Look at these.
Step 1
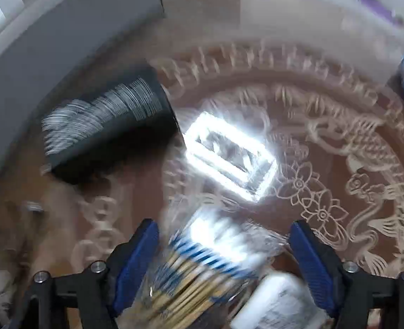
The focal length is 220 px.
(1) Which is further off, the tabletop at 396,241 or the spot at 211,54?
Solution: spot at 211,54
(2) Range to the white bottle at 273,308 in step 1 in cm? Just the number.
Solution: 10
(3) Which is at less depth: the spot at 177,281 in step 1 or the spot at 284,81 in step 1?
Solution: spot at 177,281 in step 1
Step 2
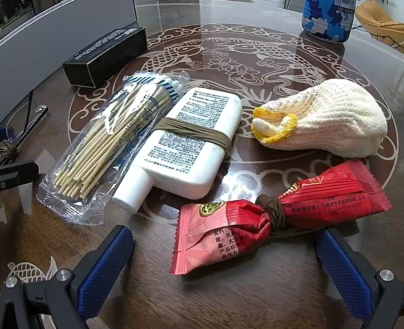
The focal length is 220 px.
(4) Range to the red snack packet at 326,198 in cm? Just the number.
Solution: 10
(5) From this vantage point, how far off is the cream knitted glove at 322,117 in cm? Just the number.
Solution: 12
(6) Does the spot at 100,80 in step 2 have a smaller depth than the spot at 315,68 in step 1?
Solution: nope
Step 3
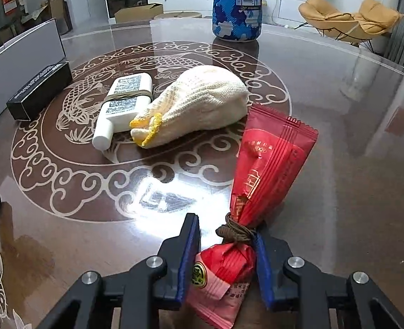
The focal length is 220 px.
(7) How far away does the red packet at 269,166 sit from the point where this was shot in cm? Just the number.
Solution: 10
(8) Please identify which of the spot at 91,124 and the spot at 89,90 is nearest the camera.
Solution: spot at 91,124
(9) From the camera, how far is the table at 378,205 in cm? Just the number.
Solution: 12
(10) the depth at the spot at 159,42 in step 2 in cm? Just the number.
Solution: 28
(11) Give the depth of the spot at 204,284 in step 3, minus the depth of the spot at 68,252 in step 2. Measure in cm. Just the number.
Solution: -2
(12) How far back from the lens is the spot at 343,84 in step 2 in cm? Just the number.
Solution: 12
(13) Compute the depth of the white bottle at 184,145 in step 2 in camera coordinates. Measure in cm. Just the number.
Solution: 13
